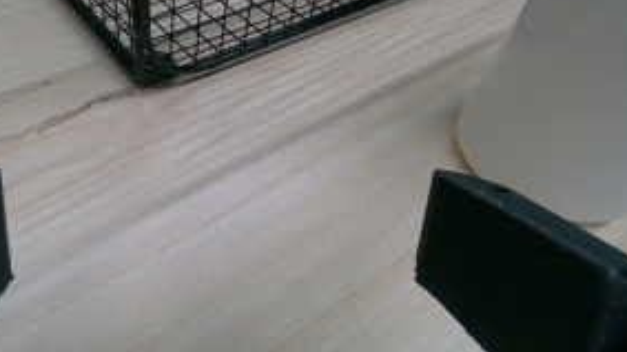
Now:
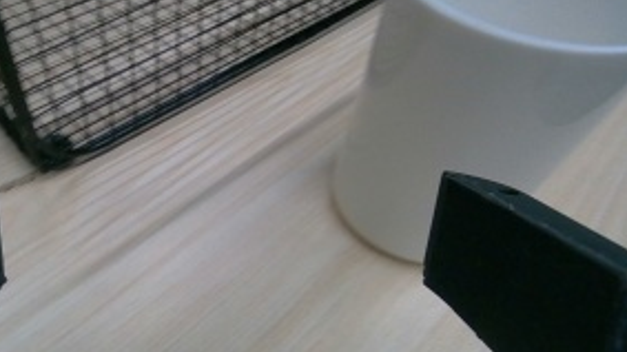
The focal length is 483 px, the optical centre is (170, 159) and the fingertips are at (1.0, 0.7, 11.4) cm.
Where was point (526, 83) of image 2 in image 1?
out of view
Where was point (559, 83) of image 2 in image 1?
out of view
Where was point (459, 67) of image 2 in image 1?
out of view
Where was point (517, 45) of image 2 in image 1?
out of view
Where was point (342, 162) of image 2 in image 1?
[467, 111]
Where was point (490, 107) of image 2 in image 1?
out of view
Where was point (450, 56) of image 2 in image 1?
out of view
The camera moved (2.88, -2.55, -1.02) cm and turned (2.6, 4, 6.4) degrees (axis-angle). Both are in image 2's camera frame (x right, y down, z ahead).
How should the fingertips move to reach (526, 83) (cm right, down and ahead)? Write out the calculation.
Same point in image 1: out of view, so can't triangulate
Depth by eye ≈ 11.9 cm
Right of the camera = (x - centre x) × depth / focal length = (526 - 170) × 11.9 / 483 = 8.8 cm
Down from the camera = (y - centre y) × depth / focal length = (83 - 159) × 11.9 / 483 = -1.9 cm
From the fingertips = (right, down, depth) - fingertips = (8.8, -1.9, 11.9) - (1.0, 0.7, 11.4) = (7.8, -2.6, 0.5) cm
If I closed now, would that point be between the fingertips? no
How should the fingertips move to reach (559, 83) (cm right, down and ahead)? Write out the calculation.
Same point in image 1: out of view, so can't triangulate
Depth by eye ≈ 11.6 cm
Right of the camera ≈ 9.5 cm
Down from the camera ≈ -1.9 cm
From the fingertips = (right, down, depth) - fingertips = (9.5, -1.9, 11.6) - (1.0, 0.7, 11.4) = (8.5, -2.6, 0.2) cm
If I closed now, would that point be between the fingertips? no
